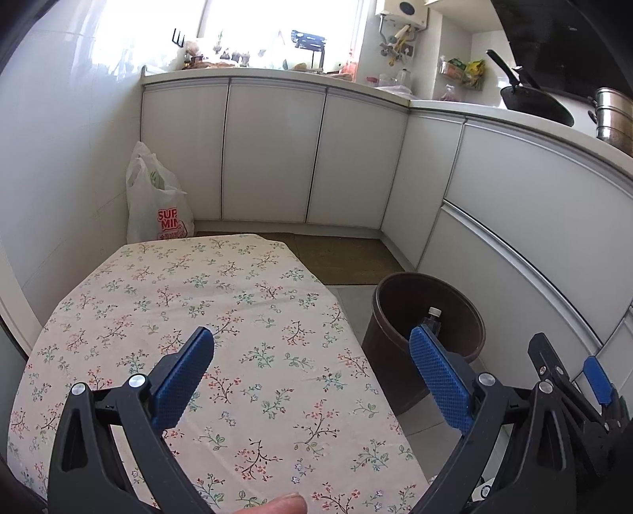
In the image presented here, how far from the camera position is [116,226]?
71.0 cm

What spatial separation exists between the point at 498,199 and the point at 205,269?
0.792 meters

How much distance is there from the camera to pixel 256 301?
17.18 inches

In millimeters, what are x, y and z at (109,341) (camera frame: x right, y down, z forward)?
(-338, 132, 286)

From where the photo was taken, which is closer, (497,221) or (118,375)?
(118,375)

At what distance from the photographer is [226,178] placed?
3.232ft

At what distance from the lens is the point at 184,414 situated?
0.771 feet

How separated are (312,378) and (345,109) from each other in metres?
1.018

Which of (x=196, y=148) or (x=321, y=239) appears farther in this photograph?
(x=321, y=239)

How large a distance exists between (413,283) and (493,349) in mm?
344

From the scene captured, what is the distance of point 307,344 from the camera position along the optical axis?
0.376 m

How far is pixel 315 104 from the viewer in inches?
34.38

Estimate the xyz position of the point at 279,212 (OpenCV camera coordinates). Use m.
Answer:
(-0.157, -0.233, 1.129)

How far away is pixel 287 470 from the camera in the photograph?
203 mm

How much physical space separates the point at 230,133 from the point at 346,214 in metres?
0.674

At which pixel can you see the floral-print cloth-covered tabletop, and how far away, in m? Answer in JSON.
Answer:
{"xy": [206, 301], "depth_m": 0.418}

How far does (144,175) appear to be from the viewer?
0.705m

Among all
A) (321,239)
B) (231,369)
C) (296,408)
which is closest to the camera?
(296,408)
